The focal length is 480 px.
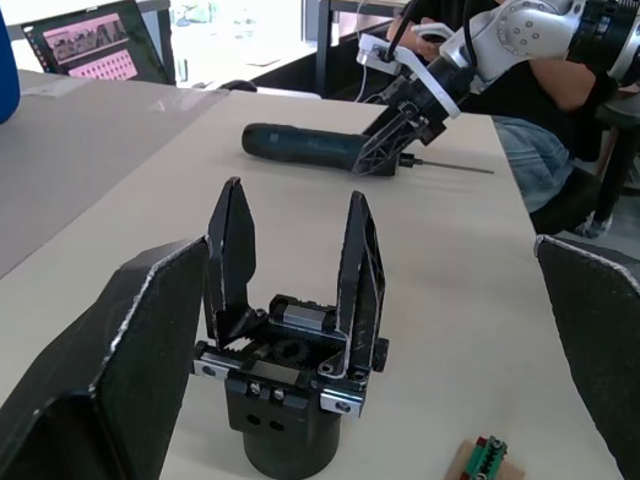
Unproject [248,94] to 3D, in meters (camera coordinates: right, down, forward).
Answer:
(-0.109, -0.222, 0.728)

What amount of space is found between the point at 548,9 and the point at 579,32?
0.03 meters

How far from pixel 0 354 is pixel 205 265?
0.840 feet

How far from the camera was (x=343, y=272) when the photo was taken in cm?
17.6

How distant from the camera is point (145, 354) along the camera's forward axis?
0.07 meters

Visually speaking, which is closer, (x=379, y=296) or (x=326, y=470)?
(x=379, y=296)

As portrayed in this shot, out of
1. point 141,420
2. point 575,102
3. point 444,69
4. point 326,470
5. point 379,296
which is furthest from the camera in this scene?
point 575,102

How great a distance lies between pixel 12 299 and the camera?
326 millimetres

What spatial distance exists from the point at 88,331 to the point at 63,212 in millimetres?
403

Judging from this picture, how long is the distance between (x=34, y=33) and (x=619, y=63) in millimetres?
912

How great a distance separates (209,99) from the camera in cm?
70.2

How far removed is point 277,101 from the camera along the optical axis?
2.332 ft

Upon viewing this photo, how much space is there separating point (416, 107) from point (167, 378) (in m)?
0.41

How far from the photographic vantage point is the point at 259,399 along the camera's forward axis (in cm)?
19.2

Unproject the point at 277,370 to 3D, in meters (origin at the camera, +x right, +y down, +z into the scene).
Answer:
(-0.017, 0.052, 0.199)

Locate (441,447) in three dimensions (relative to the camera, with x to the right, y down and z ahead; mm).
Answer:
(61, 103, 242)

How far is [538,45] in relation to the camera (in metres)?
0.38

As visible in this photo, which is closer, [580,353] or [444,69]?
[580,353]

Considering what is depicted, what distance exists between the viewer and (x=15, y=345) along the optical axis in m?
0.29

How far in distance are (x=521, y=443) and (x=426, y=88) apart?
1.008 feet

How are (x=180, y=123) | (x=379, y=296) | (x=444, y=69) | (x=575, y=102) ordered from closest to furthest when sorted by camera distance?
1. (x=379, y=296)
2. (x=444, y=69)
3. (x=180, y=123)
4. (x=575, y=102)

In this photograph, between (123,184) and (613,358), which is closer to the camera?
(613,358)

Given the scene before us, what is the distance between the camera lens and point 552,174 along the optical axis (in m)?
1.00
